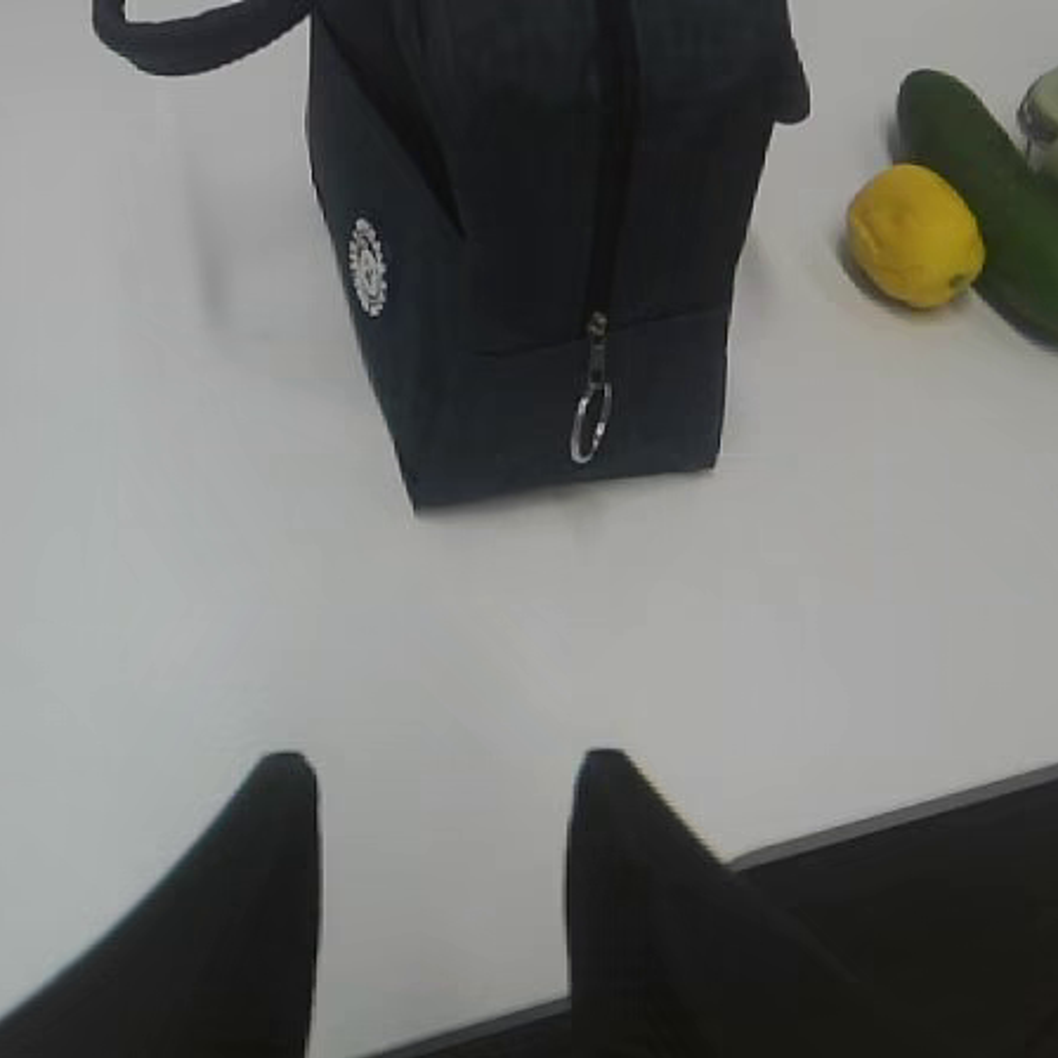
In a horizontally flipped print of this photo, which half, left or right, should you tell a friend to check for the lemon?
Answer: left
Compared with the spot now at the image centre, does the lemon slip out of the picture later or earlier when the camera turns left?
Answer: earlier
